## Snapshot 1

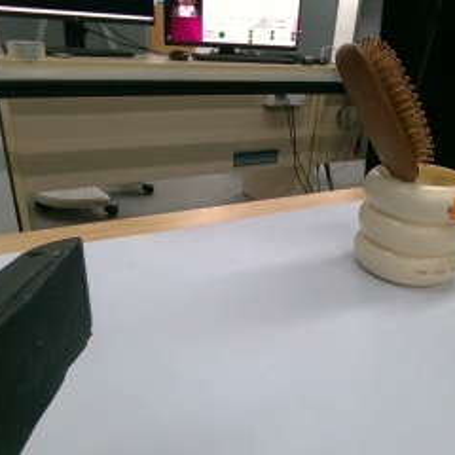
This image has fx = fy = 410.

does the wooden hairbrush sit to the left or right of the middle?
right

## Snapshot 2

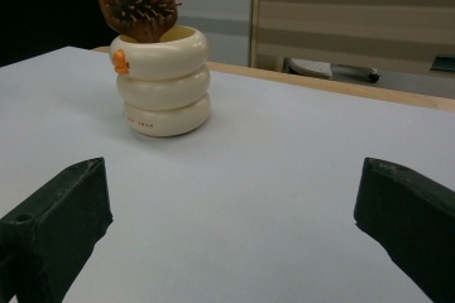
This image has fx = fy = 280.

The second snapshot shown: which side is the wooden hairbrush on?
left

